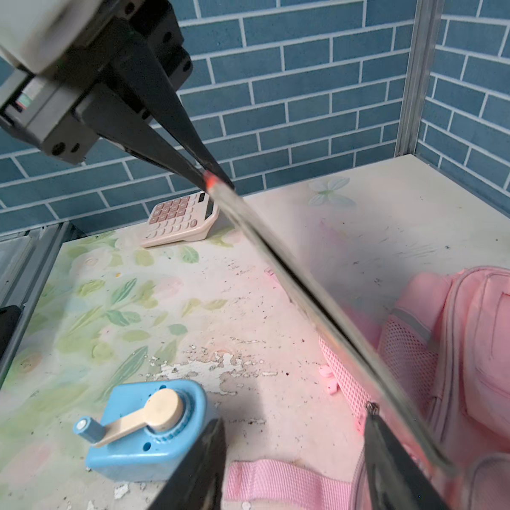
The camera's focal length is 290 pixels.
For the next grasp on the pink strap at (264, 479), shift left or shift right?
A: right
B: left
B
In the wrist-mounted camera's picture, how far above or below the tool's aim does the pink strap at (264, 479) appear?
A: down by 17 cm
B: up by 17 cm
A
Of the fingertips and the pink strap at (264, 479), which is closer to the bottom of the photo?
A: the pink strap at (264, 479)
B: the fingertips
A
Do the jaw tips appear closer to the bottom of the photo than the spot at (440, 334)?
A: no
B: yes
B
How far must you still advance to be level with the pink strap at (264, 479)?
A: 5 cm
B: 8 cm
B
